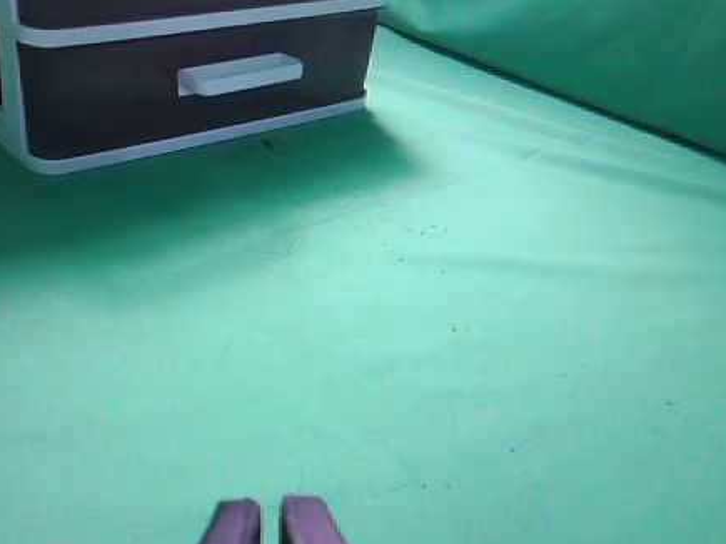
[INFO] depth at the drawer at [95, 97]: 60.0 centimetres
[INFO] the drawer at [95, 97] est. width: 7.9 centimetres
